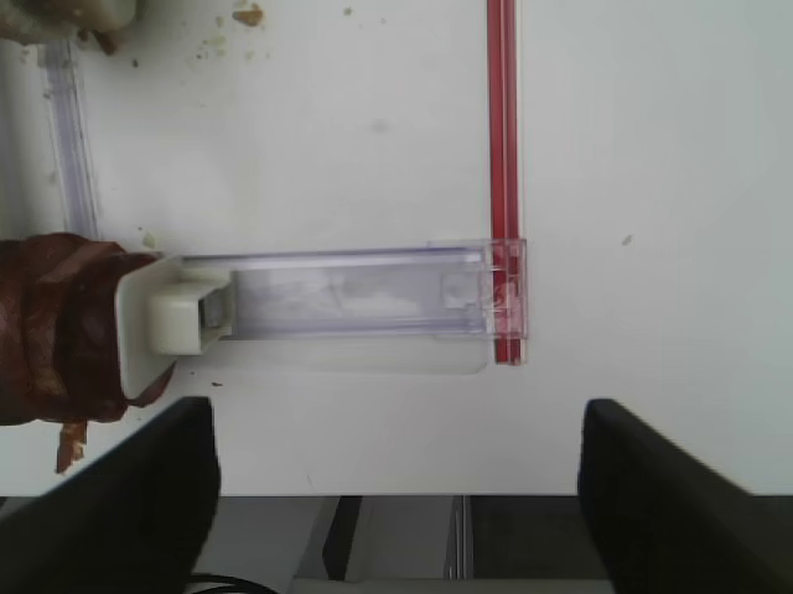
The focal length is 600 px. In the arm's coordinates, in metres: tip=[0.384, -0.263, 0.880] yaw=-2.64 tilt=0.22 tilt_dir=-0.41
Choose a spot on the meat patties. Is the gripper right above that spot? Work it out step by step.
Meat patties: at (50, 327)
Where the gripper would land: (438, 301)
Offset right in the picture: about -0.109 m
Offset up in the picture: about 0.005 m, after correcting for the viewing angle (in raw pixels, the point is below the landing spot)
Picture right, in the arm's axes = (cos(yaw), sin(yaw)) = (cos(-2.64), sin(-2.64)) = (-0.877, -0.481)
Picture up, in the arm's axes = (-sin(yaw), cos(yaw)) = (0.481, -0.877)
Move = offset right * picture right + offset up * picture up = -0.109 * (-0.877, -0.481) + 0.005 * (0.481, -0.877) = (0.098, 0.048) m
Target = tip + move = (0.384, -0.263) + (0.098, 0.048) = (0.482, -0.215) m
Length of the move = sqrt(0.098^2 + 0.048^2) = 0.109 m
Lined up (within 0.02 m)? 0.109 >= 0.02, so no
